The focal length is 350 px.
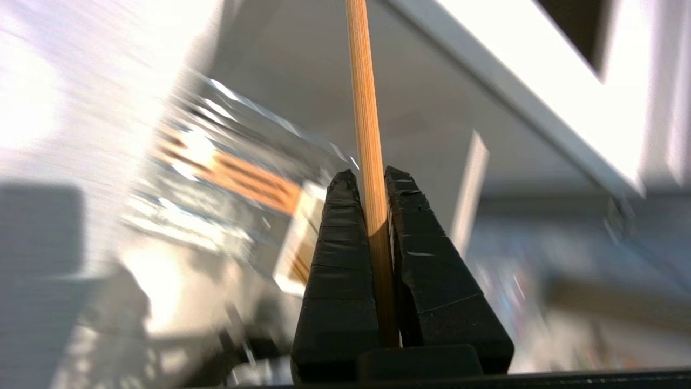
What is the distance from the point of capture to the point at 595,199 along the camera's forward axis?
2.272 feet

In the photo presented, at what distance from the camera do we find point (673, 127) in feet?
1.84

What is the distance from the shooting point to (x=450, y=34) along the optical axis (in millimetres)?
369
